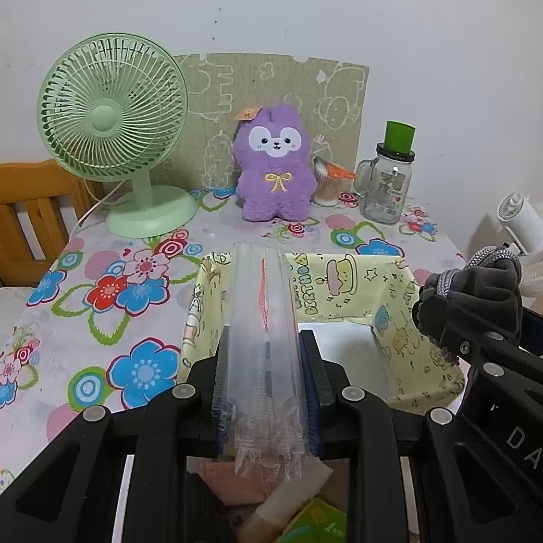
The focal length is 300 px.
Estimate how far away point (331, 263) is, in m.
0.271
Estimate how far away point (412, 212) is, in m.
0.570
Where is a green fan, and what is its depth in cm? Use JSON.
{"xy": [113, 126], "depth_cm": 30.6}
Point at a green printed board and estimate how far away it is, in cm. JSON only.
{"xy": [339, 97], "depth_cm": 51.0}
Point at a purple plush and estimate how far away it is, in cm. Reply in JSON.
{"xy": [277, 162], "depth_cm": 47.1}
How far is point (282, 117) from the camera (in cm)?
49.3
